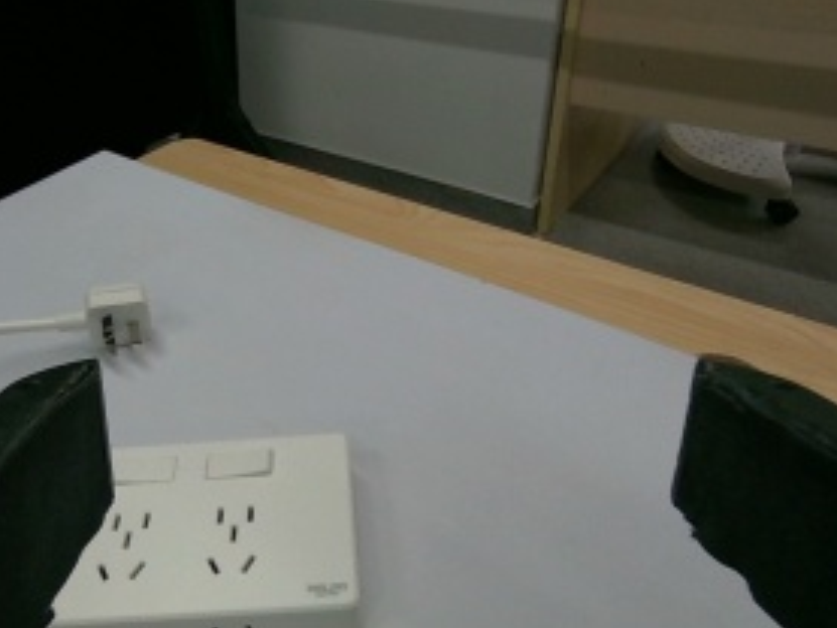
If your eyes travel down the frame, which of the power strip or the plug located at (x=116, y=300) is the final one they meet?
The power strip
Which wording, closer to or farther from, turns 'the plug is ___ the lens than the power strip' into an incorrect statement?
Closer to
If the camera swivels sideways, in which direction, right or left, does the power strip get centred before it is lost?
Left
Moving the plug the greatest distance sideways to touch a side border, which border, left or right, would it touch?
Right
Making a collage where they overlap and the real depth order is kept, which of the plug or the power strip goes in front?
The power strip
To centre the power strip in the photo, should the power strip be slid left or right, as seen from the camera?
Right
